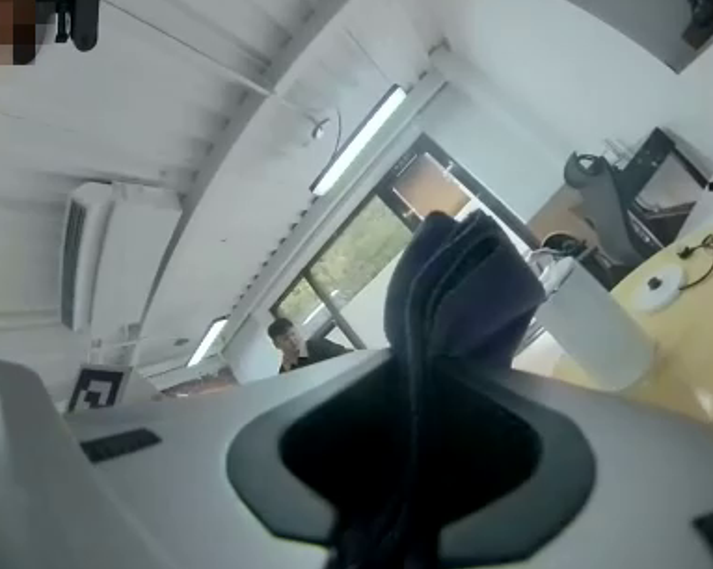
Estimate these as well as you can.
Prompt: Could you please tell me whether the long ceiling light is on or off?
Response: It is on.

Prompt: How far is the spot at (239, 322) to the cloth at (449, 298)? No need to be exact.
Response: 4490 mm

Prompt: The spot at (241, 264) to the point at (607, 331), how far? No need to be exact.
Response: 3570 mm

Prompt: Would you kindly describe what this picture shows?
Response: A tilted view of a white-ceilinged room shows a dark, bunched piece of fabric sticking up in front of the camera, with a person, windows, a chair and a yellow table in the background.

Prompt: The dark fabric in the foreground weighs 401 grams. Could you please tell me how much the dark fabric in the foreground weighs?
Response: The dark fabric weighs 401 grams.

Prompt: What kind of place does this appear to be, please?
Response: It appears to be an indoor workspace, such as an office or lab.

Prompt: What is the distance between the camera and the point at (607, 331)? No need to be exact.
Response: 369 mm

